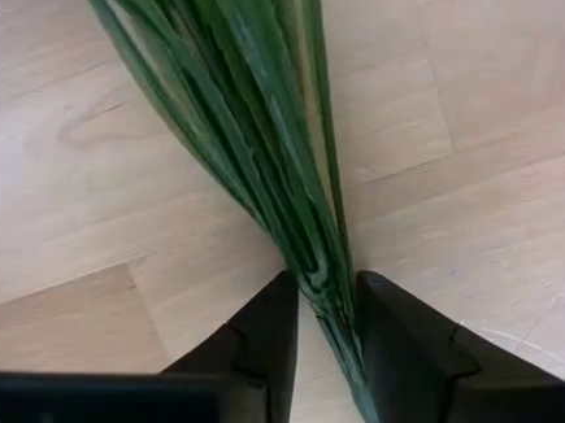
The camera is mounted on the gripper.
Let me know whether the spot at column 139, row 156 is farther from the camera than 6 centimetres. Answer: Yes.
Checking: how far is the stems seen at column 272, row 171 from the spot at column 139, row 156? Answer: ~2.9 centimetres.
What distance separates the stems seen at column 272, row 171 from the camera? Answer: ~8.7 centimetres.
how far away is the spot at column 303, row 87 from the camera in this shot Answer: ~8.4 centimetres.
